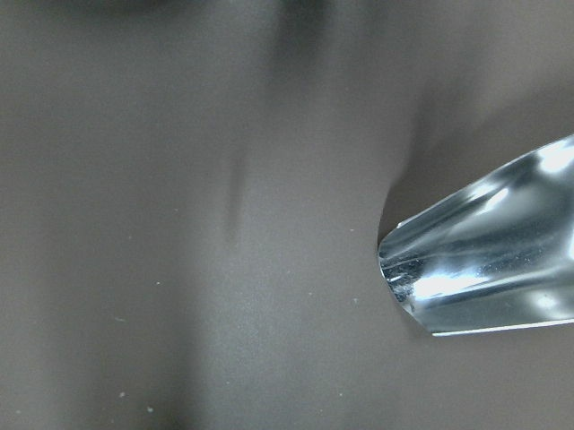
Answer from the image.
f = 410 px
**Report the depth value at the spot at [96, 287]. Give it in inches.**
9.3 inches

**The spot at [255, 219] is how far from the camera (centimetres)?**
23.1 centimetres

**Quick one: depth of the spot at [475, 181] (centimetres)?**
23.0 centimetres

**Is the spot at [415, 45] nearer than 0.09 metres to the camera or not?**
Nope

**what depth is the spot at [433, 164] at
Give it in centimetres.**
22.8 centimetres

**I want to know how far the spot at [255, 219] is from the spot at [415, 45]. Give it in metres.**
0.125 metres

